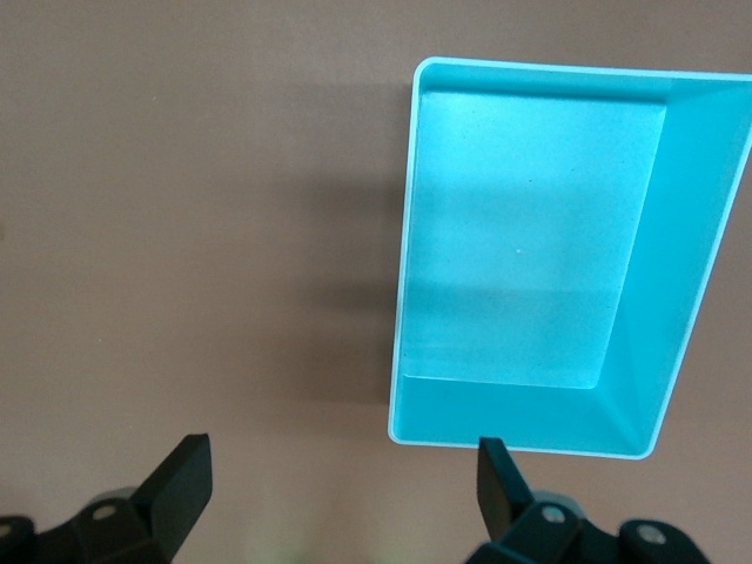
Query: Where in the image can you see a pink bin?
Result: pink bin not found
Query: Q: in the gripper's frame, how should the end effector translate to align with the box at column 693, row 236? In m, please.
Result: 0.27m right, 0.07m up
